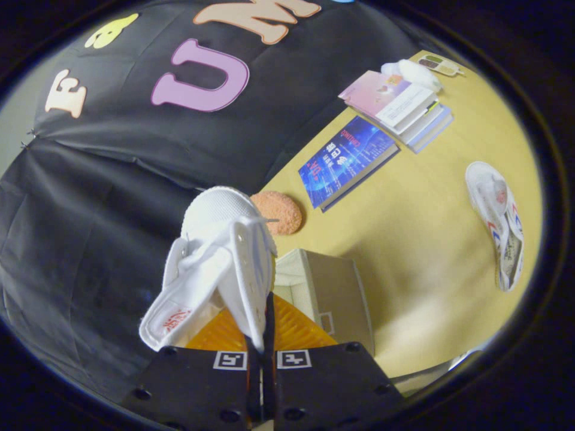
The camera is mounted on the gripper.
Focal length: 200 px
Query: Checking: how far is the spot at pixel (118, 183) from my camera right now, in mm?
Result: Somewhere near 538 millimetres.
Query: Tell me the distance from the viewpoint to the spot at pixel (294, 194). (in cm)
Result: Close to 61.8 centimetres.
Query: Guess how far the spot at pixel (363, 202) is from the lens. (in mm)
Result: The spot at pixel (363, 202) sits about 418 millimetres away.
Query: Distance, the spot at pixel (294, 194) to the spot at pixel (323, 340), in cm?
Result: roughly 55.8 centimetres
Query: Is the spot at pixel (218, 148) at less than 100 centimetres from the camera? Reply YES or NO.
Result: YES
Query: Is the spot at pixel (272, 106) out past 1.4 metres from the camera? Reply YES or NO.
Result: NO
